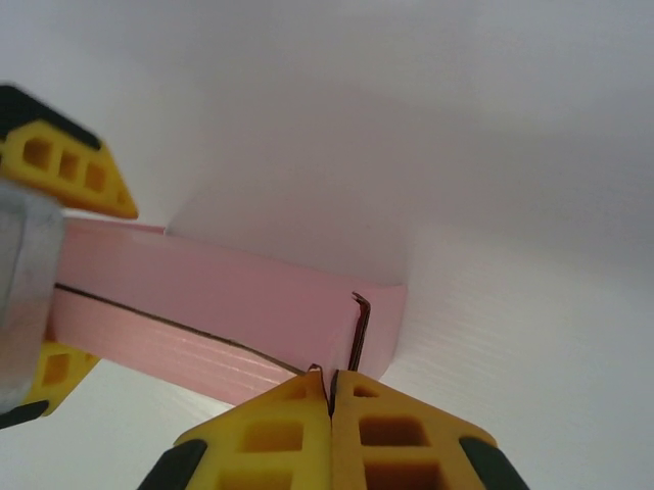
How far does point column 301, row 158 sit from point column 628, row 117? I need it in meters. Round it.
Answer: 0.15 m.
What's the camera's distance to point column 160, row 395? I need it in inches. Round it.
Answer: 9 in.
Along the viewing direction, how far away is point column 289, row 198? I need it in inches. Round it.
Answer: 9 in.
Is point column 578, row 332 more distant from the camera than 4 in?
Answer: Yes.
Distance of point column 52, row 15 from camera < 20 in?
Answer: Yes.
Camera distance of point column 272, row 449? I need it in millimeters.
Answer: 74 mm.
